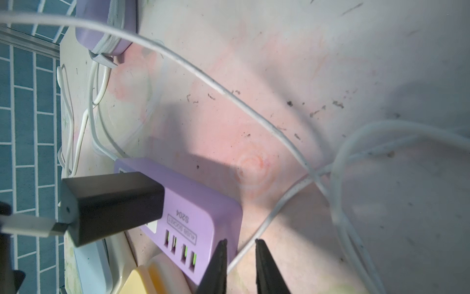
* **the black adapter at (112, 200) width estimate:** 1.6 inches
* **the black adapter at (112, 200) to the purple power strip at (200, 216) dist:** 2.2 inches
